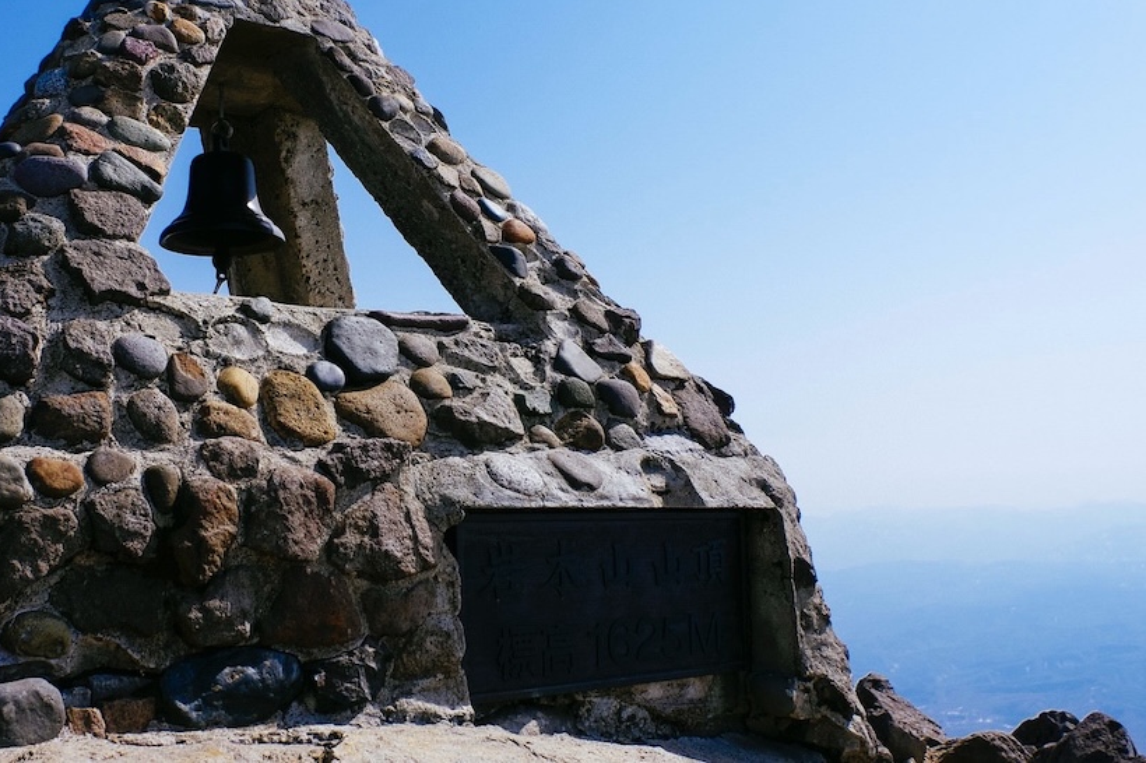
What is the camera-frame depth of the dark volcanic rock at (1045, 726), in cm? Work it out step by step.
Opposite edges: (1018, 742), (1074, 714)
Actual span across the view ≈ 29.9 cm
Span in the image = √((1074 - 1018)² + (742 - 714)²) = 63 px
Focal length ≈ 1060 px
Depth = focal length × actual span / span in the image = 1060 × 29.9 / 63 = 503.1 cm
